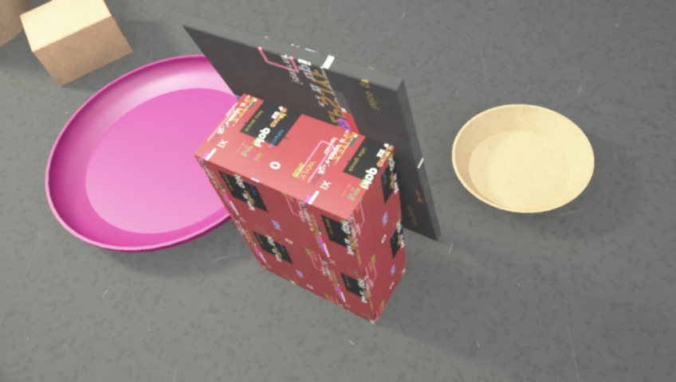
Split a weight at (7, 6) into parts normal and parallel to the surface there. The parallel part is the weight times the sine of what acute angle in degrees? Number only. 86
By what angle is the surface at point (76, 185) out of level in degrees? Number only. 20
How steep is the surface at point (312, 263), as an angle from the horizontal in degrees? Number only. 90
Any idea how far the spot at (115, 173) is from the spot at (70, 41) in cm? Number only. 12.7
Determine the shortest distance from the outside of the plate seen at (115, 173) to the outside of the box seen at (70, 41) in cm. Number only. 4.8
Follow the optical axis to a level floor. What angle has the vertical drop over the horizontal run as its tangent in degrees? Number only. 55
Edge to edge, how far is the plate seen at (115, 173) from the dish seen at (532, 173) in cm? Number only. 11.0
